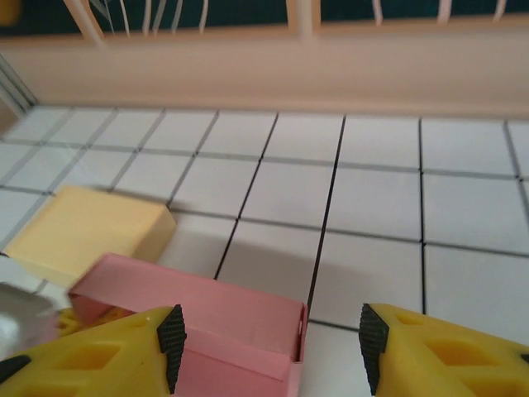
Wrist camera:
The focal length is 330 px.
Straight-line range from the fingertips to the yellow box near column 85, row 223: 13.2 inches.
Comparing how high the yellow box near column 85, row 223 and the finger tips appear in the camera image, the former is higher.
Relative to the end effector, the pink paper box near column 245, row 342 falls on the left.
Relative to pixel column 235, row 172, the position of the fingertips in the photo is lower.
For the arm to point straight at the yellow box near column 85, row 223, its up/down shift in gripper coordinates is 4.3 inches down.
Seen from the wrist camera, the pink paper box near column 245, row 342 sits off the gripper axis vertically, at 3.7 inches down.
